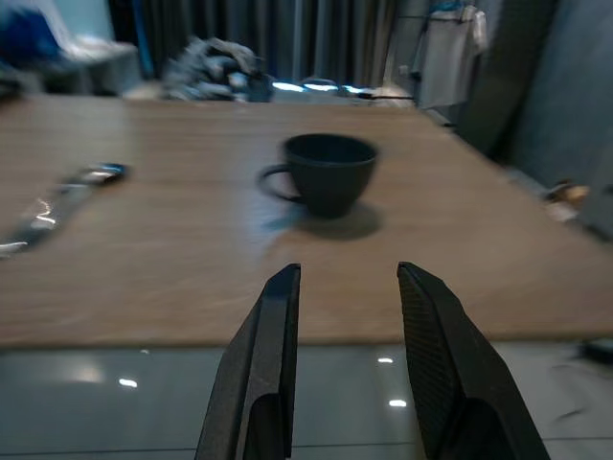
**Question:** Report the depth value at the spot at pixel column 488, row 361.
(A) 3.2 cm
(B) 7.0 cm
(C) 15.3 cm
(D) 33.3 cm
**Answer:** B

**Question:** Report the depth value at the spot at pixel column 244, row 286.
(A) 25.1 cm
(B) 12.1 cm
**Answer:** A

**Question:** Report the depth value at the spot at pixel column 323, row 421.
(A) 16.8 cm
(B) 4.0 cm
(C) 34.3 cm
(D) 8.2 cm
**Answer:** A

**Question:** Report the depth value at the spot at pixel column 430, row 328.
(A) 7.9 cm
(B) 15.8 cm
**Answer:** A

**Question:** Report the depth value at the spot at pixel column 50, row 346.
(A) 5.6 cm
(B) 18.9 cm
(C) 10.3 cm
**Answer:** B

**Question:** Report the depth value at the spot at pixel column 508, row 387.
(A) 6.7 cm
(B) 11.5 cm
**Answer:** A

